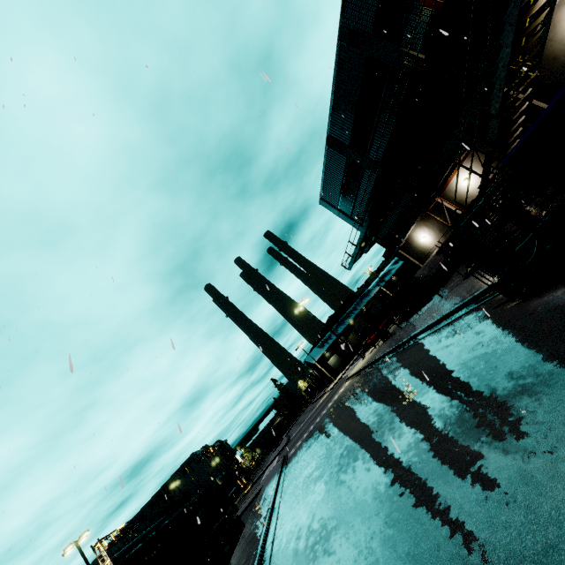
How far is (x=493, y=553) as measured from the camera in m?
2.92

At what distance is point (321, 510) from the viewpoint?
8461mm

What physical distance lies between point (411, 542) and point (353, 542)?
199 cm

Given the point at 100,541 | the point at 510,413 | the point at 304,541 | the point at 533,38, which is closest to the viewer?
the point at 510,413

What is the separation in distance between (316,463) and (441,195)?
20.0 meters

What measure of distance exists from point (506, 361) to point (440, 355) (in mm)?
4124

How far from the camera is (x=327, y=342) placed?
63.8m

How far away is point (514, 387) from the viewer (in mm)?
4652

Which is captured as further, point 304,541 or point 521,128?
point 521,128

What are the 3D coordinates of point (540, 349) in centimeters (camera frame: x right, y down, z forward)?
(438, 113, 480)

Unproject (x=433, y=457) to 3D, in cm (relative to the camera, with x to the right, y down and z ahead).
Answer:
(280, 324, 523)

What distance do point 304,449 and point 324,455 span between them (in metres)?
9.98

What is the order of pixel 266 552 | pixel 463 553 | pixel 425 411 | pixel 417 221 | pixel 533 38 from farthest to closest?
pixel 417 221
pixel 266 552
pixel 533 38
pixel 425 411
pixel 463 553

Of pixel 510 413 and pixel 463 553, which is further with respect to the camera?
pixel 510 413

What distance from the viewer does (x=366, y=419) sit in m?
11.8

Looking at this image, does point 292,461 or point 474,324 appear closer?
point 474,324

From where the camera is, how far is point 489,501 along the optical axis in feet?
11.3

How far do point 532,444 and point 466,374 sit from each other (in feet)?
10.9

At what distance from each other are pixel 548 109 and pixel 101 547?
46.5 m

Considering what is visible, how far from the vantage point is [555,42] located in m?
12.3

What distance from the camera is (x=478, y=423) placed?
15.8ft

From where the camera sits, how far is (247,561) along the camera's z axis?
10633mm

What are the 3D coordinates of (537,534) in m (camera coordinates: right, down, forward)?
(2.42, 2.40, 2.69)
